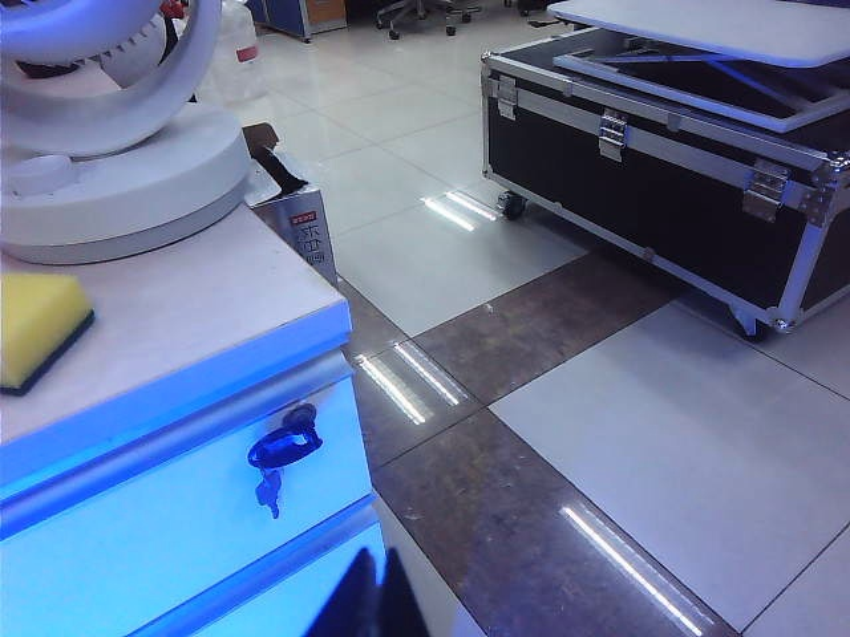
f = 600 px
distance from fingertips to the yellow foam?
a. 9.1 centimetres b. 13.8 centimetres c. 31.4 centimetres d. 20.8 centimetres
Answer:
c. 31.4 centimetres
